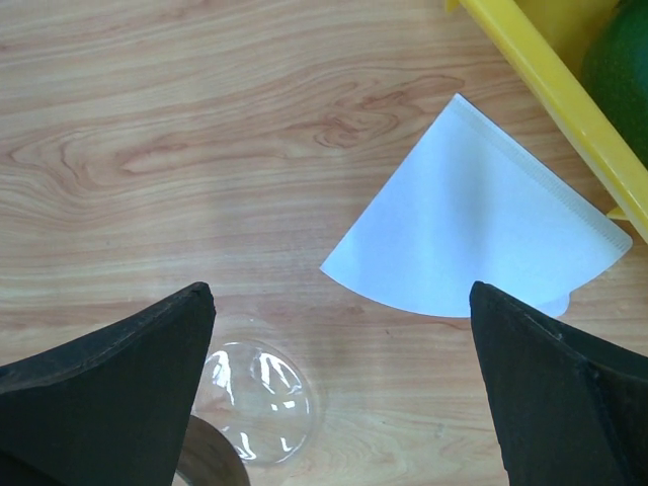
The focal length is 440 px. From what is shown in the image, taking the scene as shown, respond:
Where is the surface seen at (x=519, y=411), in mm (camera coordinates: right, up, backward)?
(48, -41, -104)

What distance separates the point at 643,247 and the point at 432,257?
0.10m

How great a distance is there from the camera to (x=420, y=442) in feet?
0.81

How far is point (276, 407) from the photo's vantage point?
26.6cm

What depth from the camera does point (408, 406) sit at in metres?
0.24

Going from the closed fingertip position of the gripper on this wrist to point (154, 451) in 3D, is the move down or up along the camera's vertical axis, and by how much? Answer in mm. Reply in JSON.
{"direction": "down", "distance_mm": 33}

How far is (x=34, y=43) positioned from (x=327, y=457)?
1.032 feet

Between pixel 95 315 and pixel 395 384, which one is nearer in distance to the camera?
pixel 395 384

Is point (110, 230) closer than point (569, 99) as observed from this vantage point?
No

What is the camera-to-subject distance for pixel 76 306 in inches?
11.57

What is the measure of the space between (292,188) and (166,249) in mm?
90

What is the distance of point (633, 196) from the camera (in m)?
0.15

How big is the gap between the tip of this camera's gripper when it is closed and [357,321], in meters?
0.10

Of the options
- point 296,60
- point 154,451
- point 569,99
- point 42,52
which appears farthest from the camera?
point 42,52

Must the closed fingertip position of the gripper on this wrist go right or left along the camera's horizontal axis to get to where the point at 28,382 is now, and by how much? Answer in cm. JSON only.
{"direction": "left", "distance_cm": 4.6}

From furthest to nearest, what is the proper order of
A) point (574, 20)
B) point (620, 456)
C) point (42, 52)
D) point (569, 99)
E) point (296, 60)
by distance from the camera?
point (42, 52), point (296, 60), point (574, 20), point (569, 99), point (620, 456)

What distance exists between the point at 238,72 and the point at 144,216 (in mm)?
105

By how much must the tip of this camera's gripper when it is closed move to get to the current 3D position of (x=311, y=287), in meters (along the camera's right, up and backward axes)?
(-0.007, -0.008, -0.101)

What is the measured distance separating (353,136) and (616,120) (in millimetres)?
122

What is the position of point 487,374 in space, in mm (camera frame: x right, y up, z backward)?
(49, -39, -128)

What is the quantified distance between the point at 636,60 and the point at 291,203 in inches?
6.66

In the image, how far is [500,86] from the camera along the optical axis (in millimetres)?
213

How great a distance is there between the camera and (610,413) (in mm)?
68

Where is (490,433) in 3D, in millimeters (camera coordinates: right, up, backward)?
(92, -105, -235)

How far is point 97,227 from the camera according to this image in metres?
0.28

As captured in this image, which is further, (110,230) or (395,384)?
(110,230)

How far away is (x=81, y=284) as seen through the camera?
0.953ft
